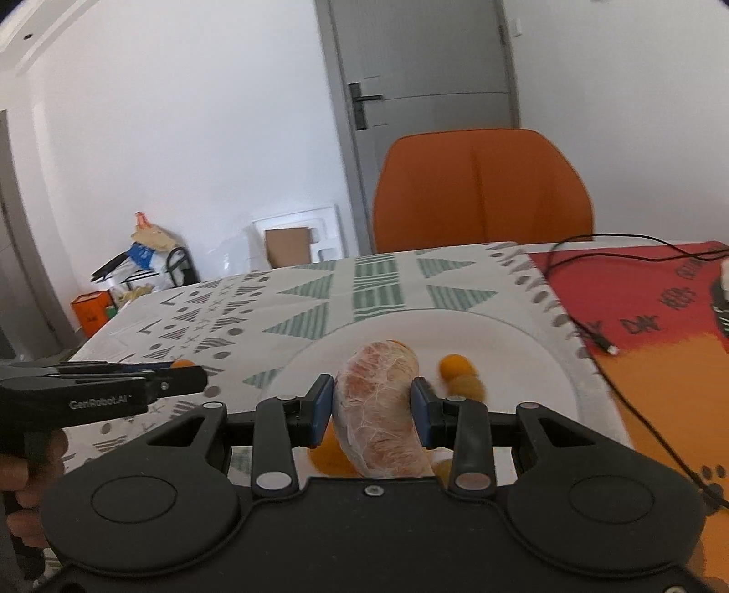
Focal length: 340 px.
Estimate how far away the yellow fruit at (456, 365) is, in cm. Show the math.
Real size ≈ 2.4 cm
Edges: (439, 370), (470, 362)
Size in the image = √((470 − 439)² + (370 − 362)²) = 32 px
Distance from the camera = focal length × real size / size in the image = 340 × 2.4 / 32 = 25.5 cm
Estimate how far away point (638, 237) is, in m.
0.464
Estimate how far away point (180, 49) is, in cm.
121.1
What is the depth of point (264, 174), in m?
1.595
